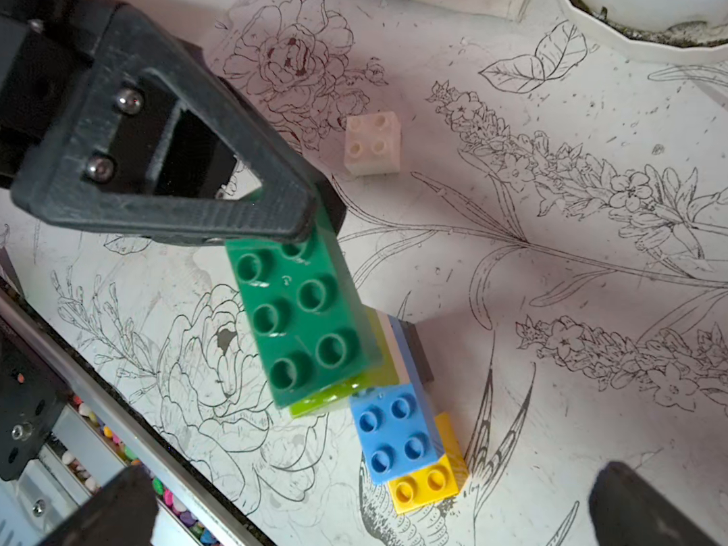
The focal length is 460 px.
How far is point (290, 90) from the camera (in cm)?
34.3
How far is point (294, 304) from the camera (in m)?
0.138
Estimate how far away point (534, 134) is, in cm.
27.7
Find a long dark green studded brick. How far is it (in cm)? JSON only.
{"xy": [308, 317], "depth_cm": 13.6}
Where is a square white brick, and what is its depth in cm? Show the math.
Position in the image: (371, 129)
Edge pixels: (346, 143), (400, 143)
Apparent size = 400 − 346 = 54 px
True size ≈ 3.5 cm
Depth = focal length × true size ÷ apparent size = 460 × 3.5 ÷ 54 = 29.8 cm
